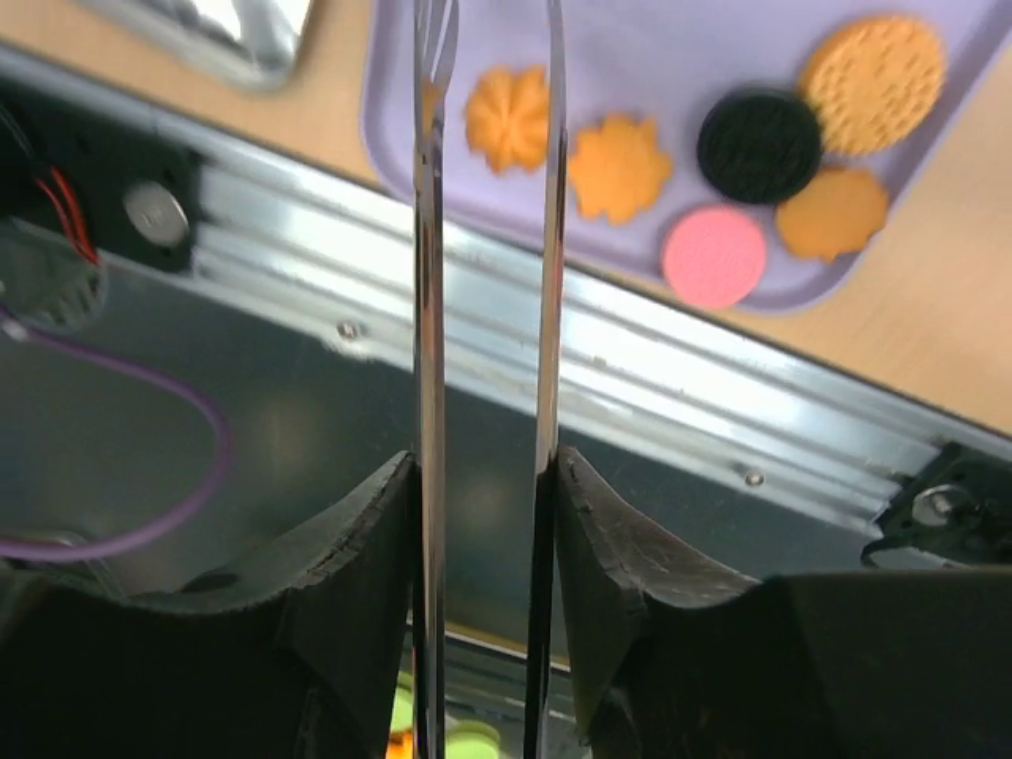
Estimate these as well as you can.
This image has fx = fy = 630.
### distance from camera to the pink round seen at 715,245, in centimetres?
26.9 cm

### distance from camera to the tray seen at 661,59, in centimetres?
24.1 cm

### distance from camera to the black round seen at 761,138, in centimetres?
23.6 cm

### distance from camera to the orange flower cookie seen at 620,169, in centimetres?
25.4 cm

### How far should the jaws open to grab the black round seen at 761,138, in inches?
1.8 in

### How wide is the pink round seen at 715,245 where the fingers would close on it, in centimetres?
4.4 cm

